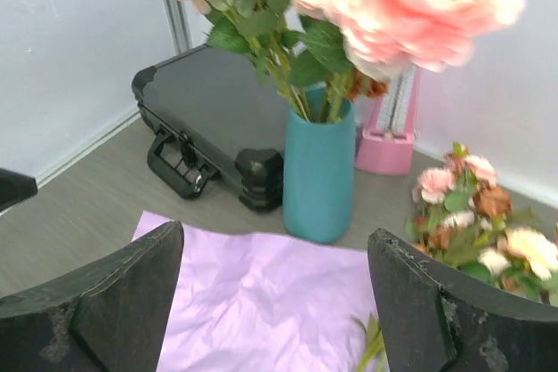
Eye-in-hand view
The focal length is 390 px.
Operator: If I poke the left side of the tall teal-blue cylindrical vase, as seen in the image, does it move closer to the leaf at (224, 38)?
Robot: no
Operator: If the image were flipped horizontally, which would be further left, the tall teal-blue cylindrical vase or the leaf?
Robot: the tall teal-blue cylindrical vase
